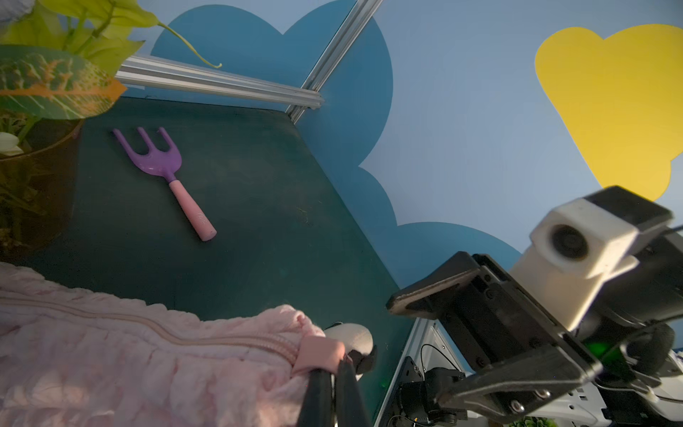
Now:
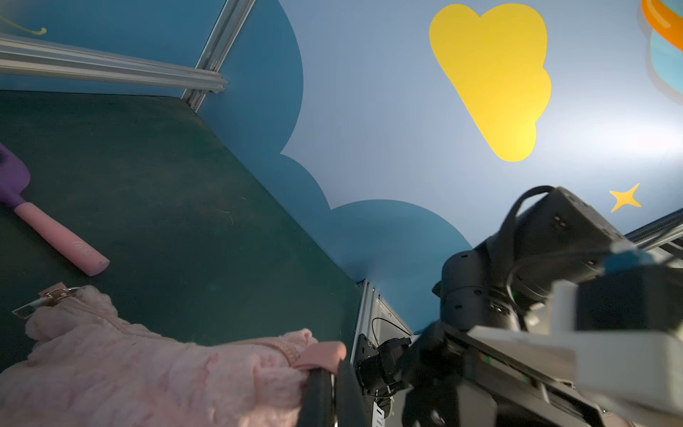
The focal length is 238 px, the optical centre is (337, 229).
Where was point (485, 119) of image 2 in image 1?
[596, 153]
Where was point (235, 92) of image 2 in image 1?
[328, 109]
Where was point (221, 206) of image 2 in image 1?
[300, 205]
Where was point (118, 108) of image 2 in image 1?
[241, 118]
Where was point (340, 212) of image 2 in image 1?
[407, 229]
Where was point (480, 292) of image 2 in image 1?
moved
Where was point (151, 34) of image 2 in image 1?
[274, 62]
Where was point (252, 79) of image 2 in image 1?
[344, 98]
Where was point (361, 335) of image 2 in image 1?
[407, 358]
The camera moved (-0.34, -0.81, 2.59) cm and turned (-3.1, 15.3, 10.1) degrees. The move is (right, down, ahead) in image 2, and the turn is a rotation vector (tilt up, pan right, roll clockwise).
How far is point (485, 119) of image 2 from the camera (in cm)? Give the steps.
In image 1: (596, 153)
Lens distortion: small
Corrected for the turn = (596, 153) rotated by (3.1, -15.3, -10.1) degrees = (476, 124)
Shift in x = 476 - 485 = -9 px, too small to triangulate
Estimated depth ~ 55.0 cm
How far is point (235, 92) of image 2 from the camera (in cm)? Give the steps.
In image 1: (328, 109)
Lens distortion: small, but non-square pixels can throw off triangulation
Estimated depth ~ 62.6 cm
